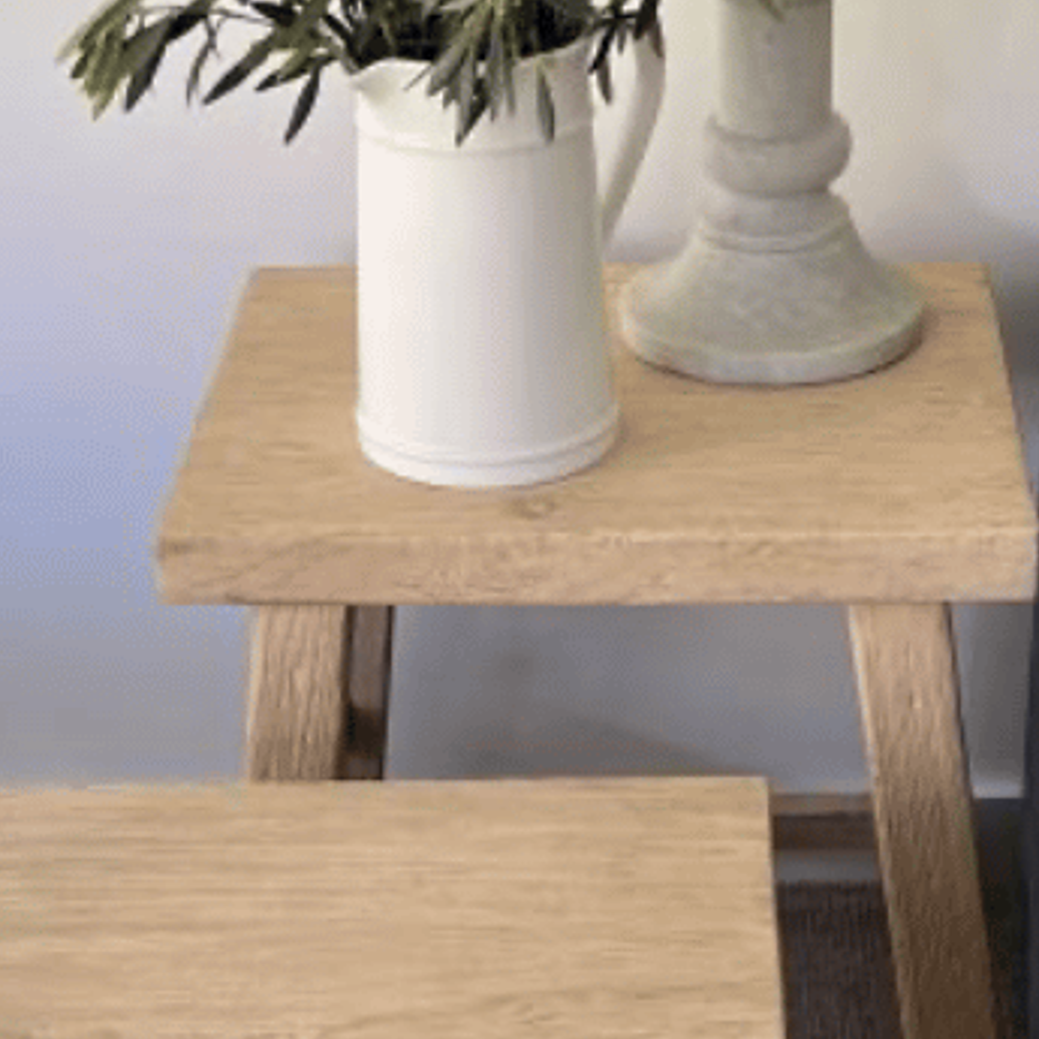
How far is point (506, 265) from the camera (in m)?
1.908
